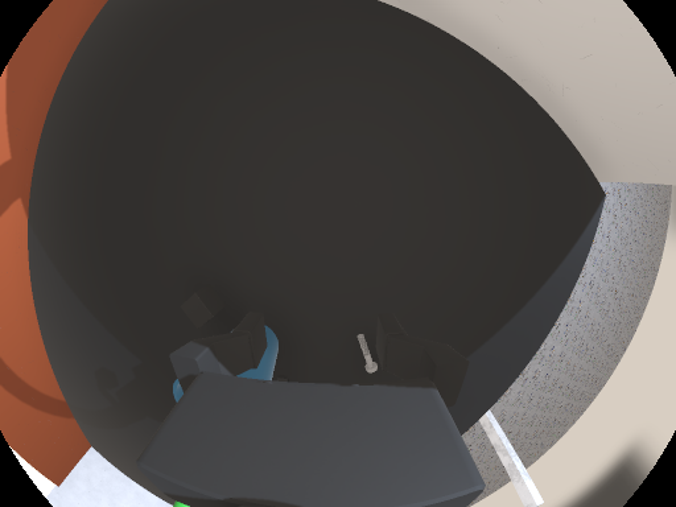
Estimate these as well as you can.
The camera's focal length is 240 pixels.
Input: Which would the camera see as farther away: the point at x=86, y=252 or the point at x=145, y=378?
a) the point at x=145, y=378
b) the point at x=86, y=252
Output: a
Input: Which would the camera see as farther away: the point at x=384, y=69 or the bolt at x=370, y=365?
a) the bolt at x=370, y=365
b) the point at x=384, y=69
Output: a
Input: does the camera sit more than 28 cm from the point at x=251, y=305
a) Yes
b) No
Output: b
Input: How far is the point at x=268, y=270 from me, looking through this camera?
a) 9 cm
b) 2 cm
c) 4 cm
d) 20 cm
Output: d
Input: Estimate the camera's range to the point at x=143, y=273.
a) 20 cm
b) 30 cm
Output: a
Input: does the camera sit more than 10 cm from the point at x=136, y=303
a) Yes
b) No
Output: a
